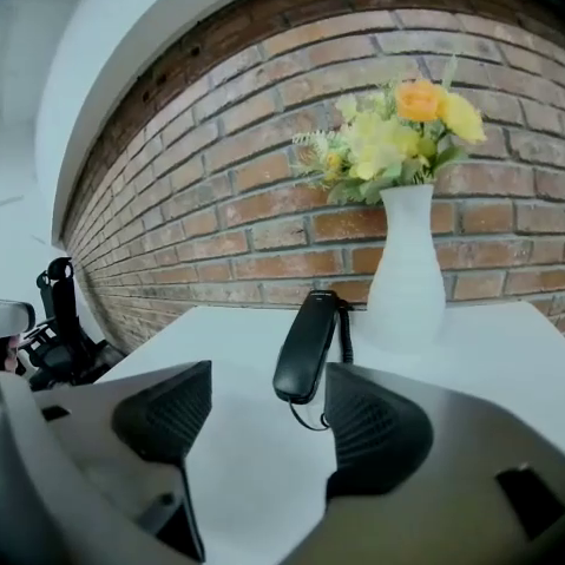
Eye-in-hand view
Does the width of the handset exceed 0.1 m?
Answer:
no
please estimate depth for the vase
Answer:
approximately 0.178 m
Estimate the distance from the camera to the handset.
Answer:
approximately 0.204 m
Distance between the handset at column 308, row 340 and the vase at column 402, row 319 please
Answer:
approximately 0.116 m
